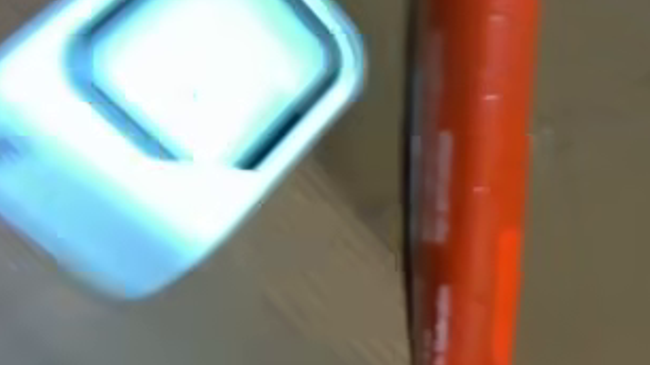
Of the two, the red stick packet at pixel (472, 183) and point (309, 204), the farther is point (309, 204).
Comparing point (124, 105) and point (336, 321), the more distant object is point (336, 321).
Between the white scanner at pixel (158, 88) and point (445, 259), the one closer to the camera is point (445, 259).
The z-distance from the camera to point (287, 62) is 0.27m.
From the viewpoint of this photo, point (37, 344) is 0.26m away.
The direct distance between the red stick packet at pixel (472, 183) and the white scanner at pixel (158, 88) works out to 0.20m.
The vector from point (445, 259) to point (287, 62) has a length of 0.21m.
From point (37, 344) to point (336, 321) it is 0.13m.
